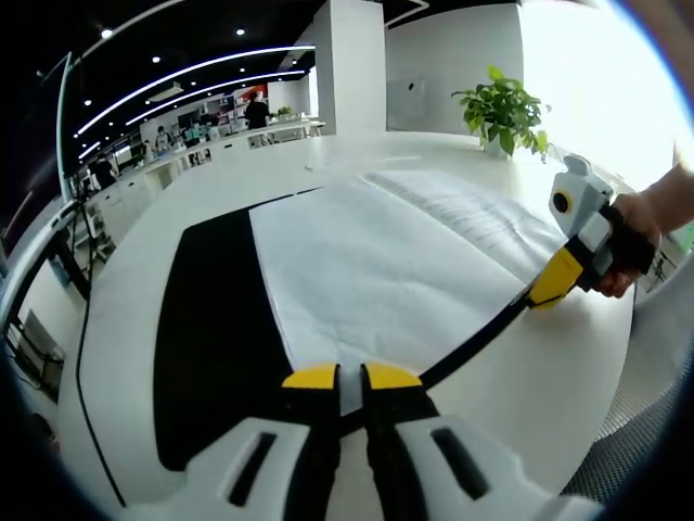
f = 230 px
Question: Measured from the camera, is the surface at (170, 186) farther than the surface at (220, 122)? Yes or no?
Answer: no

Question: How far apart, point to point, are the surface at (220, 122) and the surface at (335, 106)? Roughly is fine.
Answer: 299 cm

Question: Find the real distance, not the image one, between the surface at (436, 231) and the surface at (429, 119). Roughly is fine.
Answer: 321 cm

Question: does the surface at (218, 200) sit further than 60 cm away from the lens
Yes or no?
Answer: no

Question: Need depth of the surface at (429, 119) from the camera. Roughly is fine.
Answer: 259 cm

